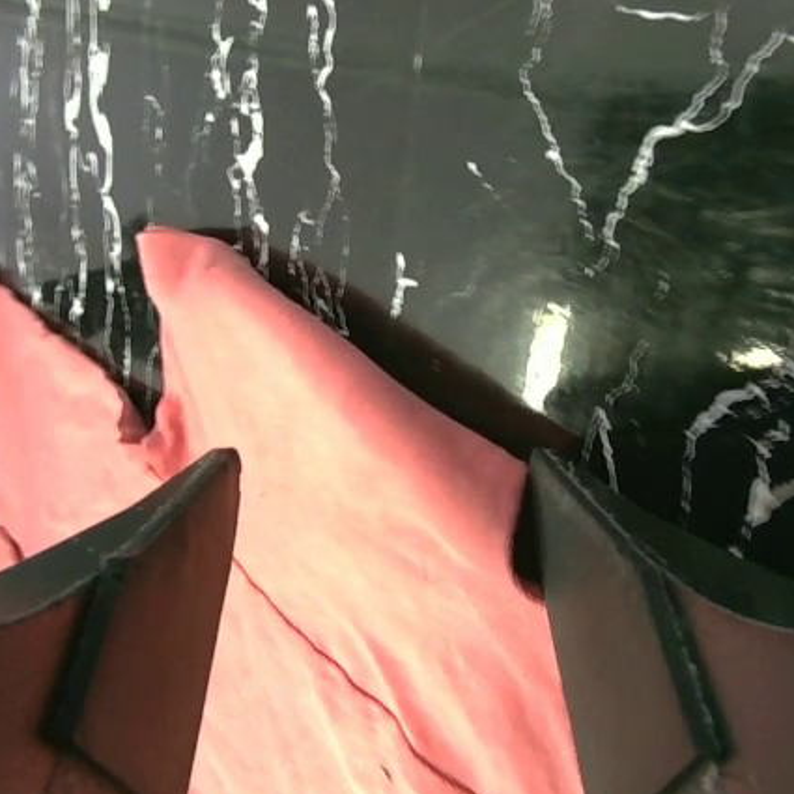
claw tip to the cloth @ x=385, y=666 distance (inches)	3.0
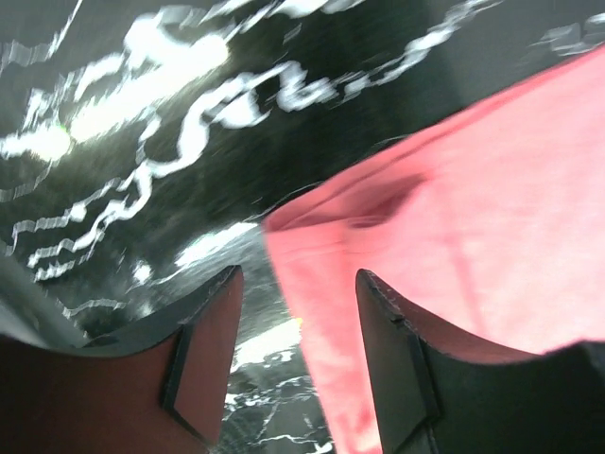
claw tip to the cloth @ x=477, y=215 distance (inches)	5.1
